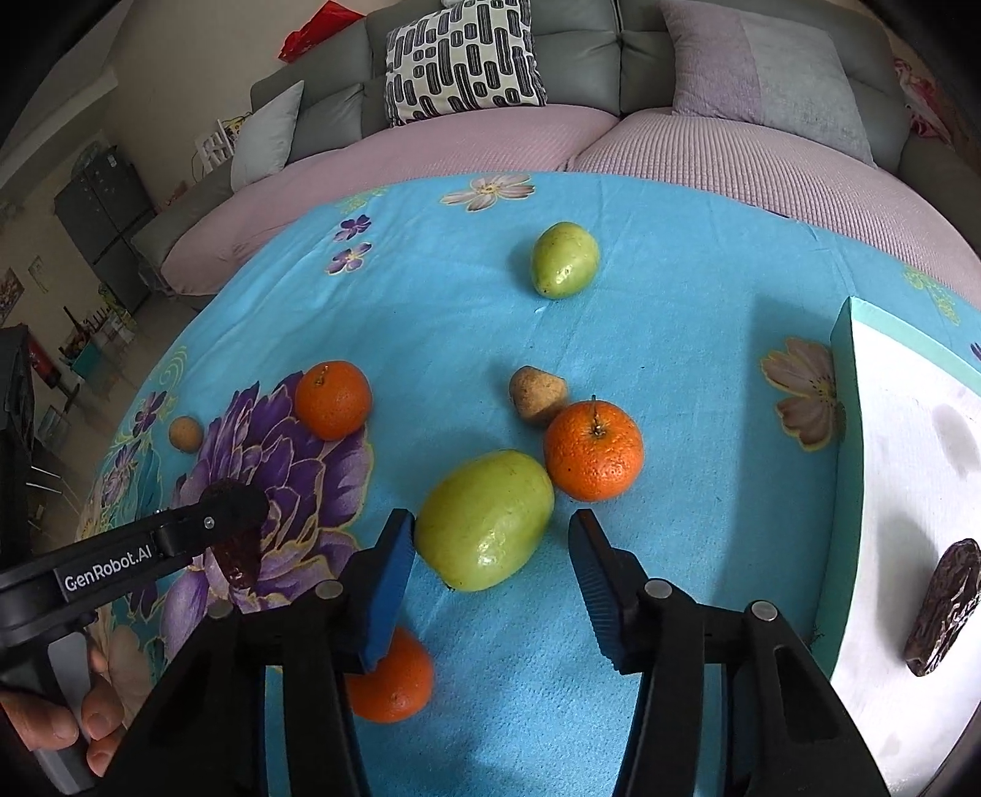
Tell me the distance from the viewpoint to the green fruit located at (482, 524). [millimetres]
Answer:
103 millimeters
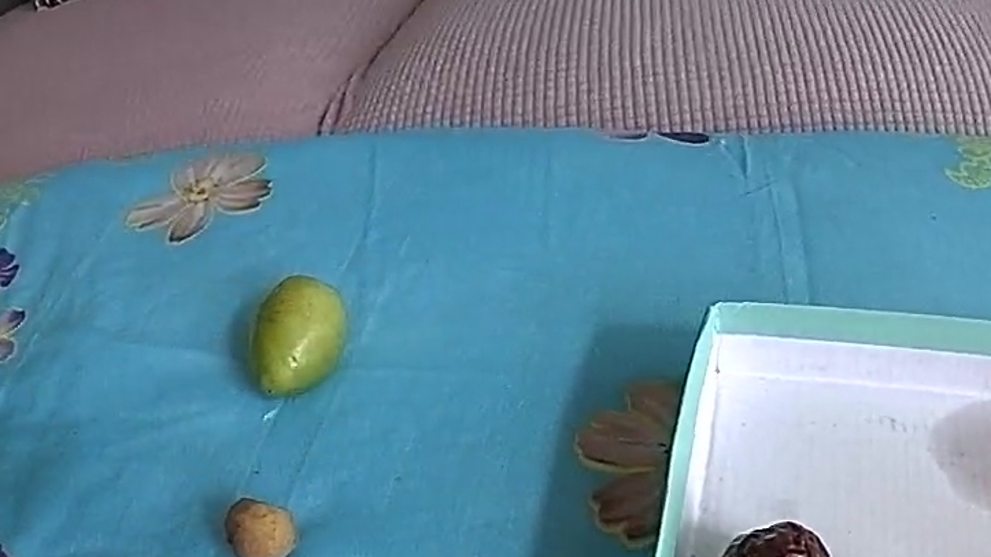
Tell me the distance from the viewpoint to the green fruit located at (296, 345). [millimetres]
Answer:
312 millimeters
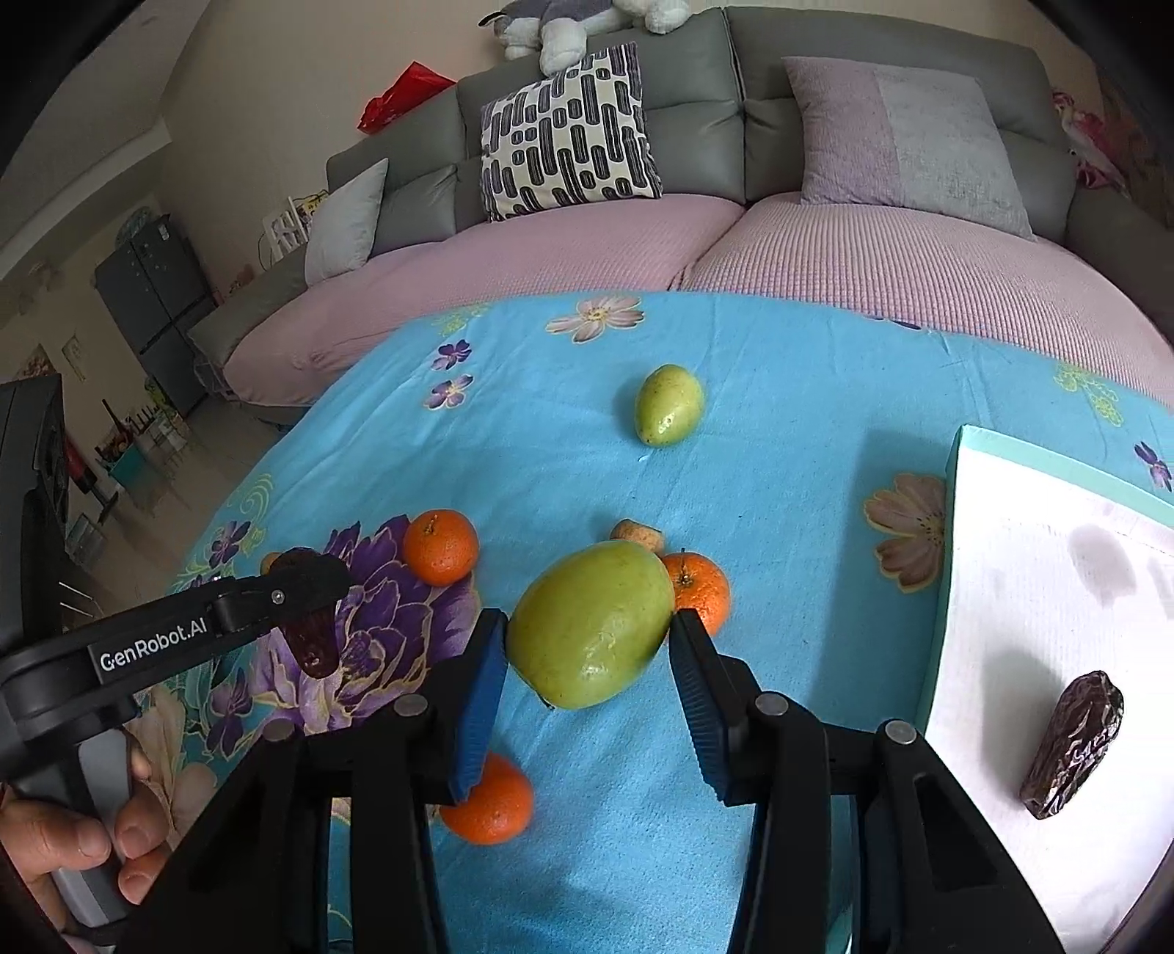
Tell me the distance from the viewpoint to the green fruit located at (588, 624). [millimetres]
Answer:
101 millimeters
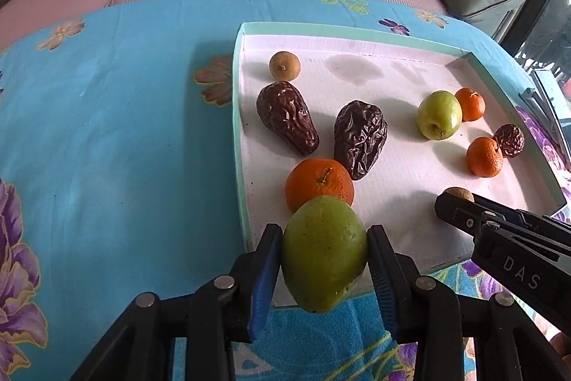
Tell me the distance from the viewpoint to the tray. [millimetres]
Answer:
265 millimeters
